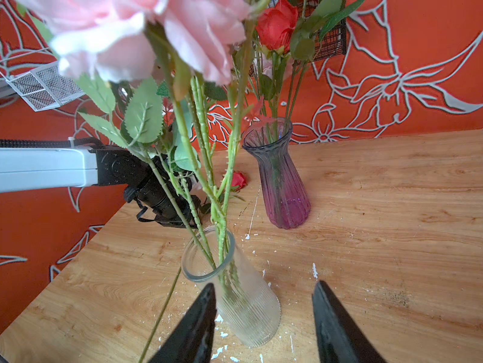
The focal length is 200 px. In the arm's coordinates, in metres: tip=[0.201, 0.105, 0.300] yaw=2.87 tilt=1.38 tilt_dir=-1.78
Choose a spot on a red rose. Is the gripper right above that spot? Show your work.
Red rose: pixel (277, 19)
Where the gripper would land: below the image
Gap right in the image: about 0.043 m
Gap up in the image: about 0.288 m
Image right, in the arm's axes = (cos(yaw), sin(yaw)) = (cos(2.87), sin(2.87)) = (-0.963, 0.268)
Image up, in the arm's axes = (-sin(yaw), cos(yaw)) = (-0.268, -0.963)
Move = gap right * image right + gap up * image up = 0.043 * (-0.963, 0.268) + 0.288 * (-0.268, -0.963) = (-0.119, -0.266) m
Target = tip + move = (0.201, 0.105) + (-0.119, -0.266) = (0.082, -0.161) m
Length of the move = sqrt((-0.119)^2 + (-0.266)^2) = 0.291 m
Lined up (within 0.02 m)? 0.291 >= 0.02, so no
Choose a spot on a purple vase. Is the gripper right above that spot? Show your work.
Purple vase: pixel (287, 206)
Where the gripper would land: below the image
Gap right in the image: about -0.020 m
Gap up in the image: about 0.258 m
Image right, in the arm's axes = (cos(yaw), sin(yaw)) = (cos(2.87), sin(2.87)) = (-0.963, 0.268)
Image up, in the arm's axes = (-sin(yaw), cos(yaw)) = (-0.268, -0.963)
Move = gap right * image right + gap up * image up = -0.020 * (-0.963, 0.268) + 0.258 * (-0.268, -0.963) = (-0.050, -0.254) m
Target = tip + move = (0.201, 0.105) + (-0.050, -0.254) = (0.151, -0.149) m
Length of the move = sqrt((-0.050)^2 + (-0.254)^2) = 0.259 m
Lined up (within 0.02 m)? 0.259 >= 0.02, so no
